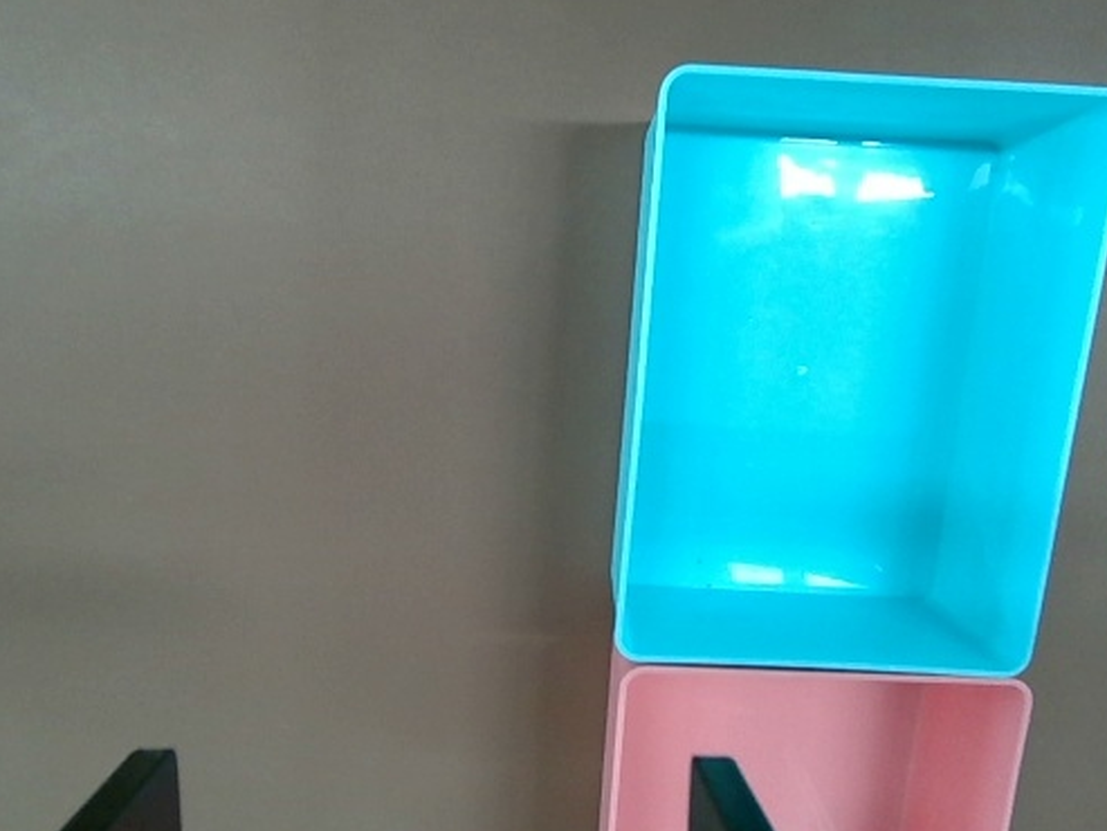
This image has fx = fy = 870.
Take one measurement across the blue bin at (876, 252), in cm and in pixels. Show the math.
Actual span ≈ 32.2 cm
Edges: (847, 668), (893, 77)
Span in pixels = √((893 − 847)² + (668 − 77)²) = 593 px
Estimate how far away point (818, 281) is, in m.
0.55
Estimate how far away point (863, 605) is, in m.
0.58
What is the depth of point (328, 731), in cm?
61.4
